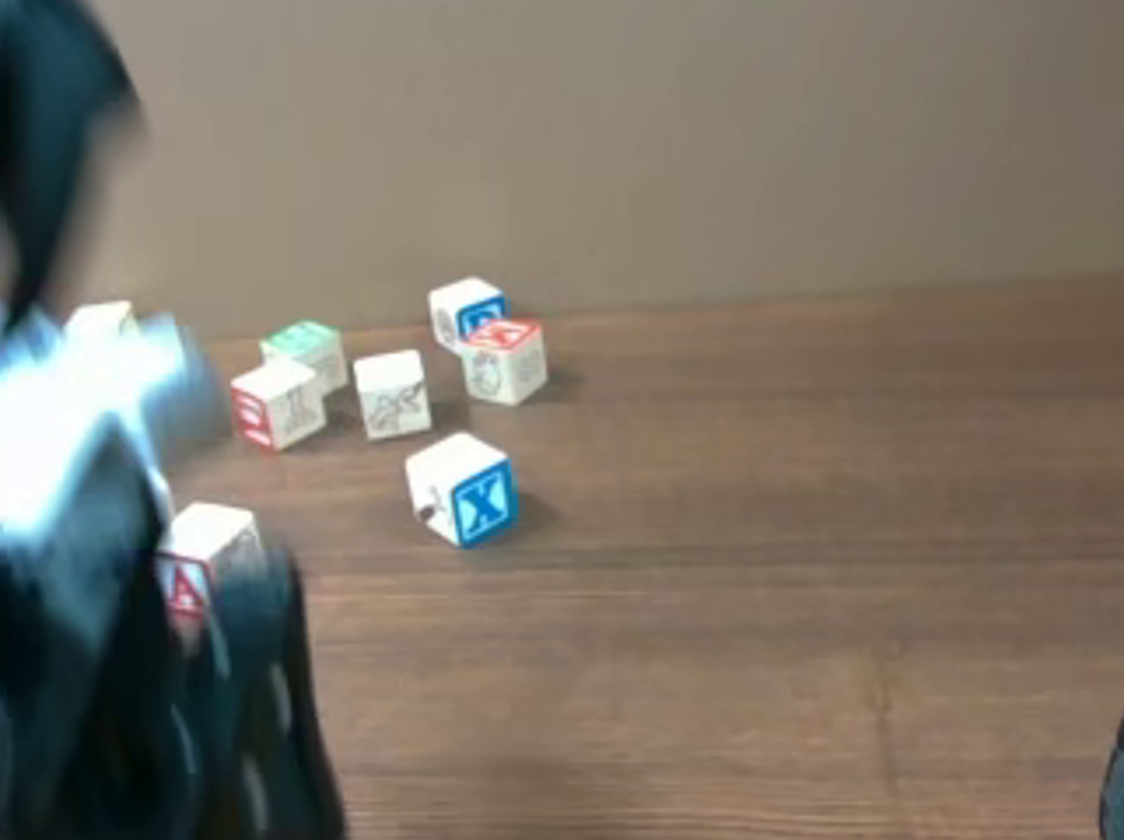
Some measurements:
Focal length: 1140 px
<question>Give your best guess for how wide the white cube @ 453,474 is.</question>
<answer>about 1.7 in</answer>
